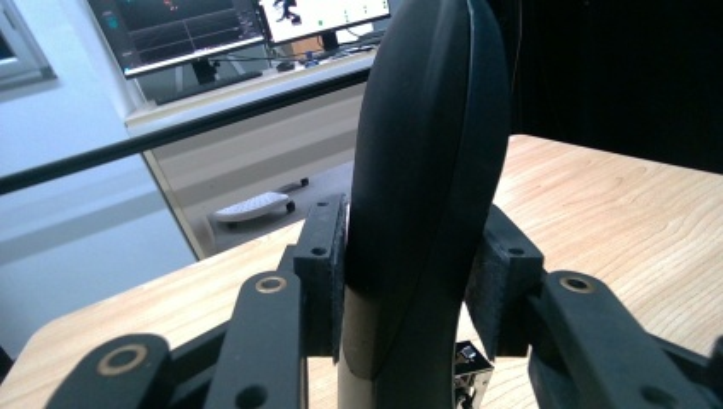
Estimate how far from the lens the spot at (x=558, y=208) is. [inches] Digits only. 17.1
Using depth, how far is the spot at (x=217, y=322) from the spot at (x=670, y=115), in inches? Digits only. 53.6
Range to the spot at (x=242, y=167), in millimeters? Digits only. 1419
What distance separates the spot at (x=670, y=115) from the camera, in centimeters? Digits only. 110.5
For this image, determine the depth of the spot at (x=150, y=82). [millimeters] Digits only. 1756
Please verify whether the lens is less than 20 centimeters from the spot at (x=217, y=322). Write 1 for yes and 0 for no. 0
